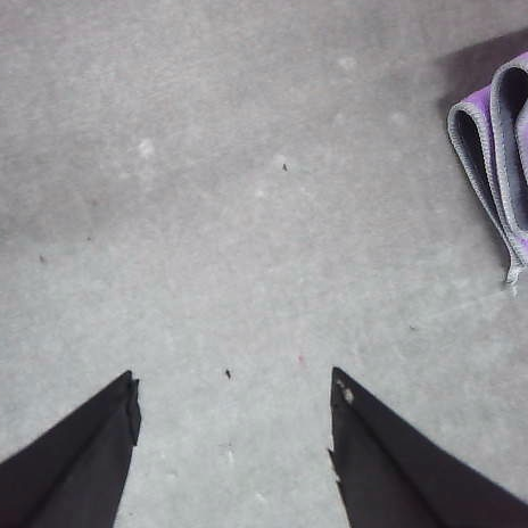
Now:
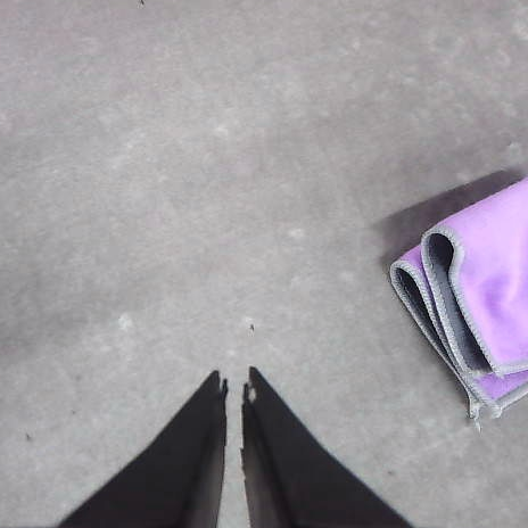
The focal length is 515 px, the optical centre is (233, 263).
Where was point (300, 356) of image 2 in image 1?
[334, 203]
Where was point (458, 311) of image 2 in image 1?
[518, 165]
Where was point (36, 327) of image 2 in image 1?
[50, 144]
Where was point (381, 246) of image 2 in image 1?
[442, 86]
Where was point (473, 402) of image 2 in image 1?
[515, 265]
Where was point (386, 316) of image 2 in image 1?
[434, 168]
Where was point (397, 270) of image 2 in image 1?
[458, 113]
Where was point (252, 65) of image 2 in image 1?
out of view
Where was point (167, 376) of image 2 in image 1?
[189, 210]
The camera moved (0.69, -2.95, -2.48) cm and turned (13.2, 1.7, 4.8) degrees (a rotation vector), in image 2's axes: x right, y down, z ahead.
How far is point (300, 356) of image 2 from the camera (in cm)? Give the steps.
Same point in image 1: (334, 203)
Lens distortion: small
Corrected for the turn = (334, 203) rotated by (-13.2, -1.7, -4.8) degrees = (318, 314)
Disparity in y = 314 - 356 = -42 px
Pixels from centre = 314 - 263 = 51 px
Depth = (focal length * move down - pixels from centre * move ahead) / disparity = (515 * (-2.95) - 51 * (-2.48)) / (-42) = (-1519.25 - (-126.48)) / (-42) = -1392.77 / (-42) = 33.2 cm
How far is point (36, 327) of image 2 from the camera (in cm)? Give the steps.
Same point in image 1: (50, 144)
Lens distortion: small
Corrected for the turn = (50, 144) rotated by (-13.2, -1.7, -4.8) degrees = (33, 280)
Disparity in y = 280 - 327 = -47 px
Pixels from centre = 280 - 263 = 17 px
Depth = (focal length * move down - pixels from centre * move ahead) / disparity = (515 * (-2.95) - 17 * (-2.48)) / (-47) = (-1519.25 - (-42.16)) / (-47) = -1477.09 / (-47) = 31.4 cm
